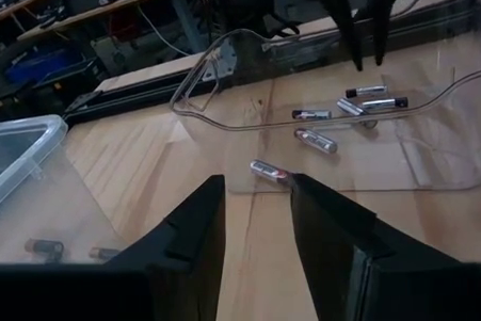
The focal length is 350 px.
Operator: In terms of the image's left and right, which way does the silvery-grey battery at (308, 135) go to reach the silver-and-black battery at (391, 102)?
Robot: right
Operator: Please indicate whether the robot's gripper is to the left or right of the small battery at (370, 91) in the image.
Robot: left
